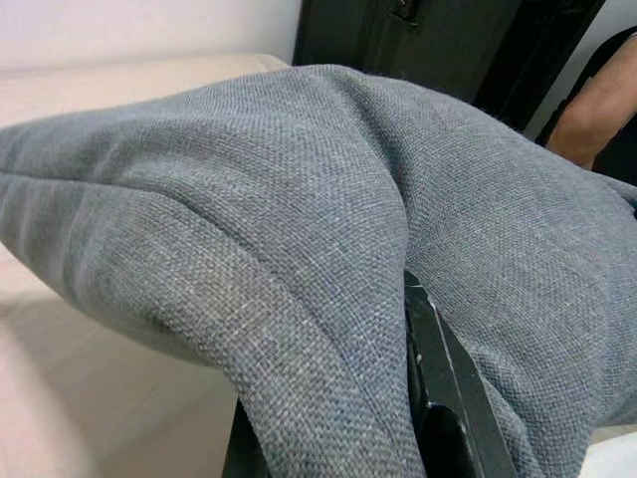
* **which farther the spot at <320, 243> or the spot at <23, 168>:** the spot at <23, 168>
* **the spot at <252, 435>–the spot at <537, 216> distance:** 9.9 cm
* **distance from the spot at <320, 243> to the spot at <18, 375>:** 43.4 cm
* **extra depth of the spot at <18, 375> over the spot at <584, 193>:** 23.8 cm
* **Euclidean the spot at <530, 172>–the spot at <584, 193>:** 2.5 cm
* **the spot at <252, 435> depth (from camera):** 5.9 cm
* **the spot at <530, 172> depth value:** 12.9 cm
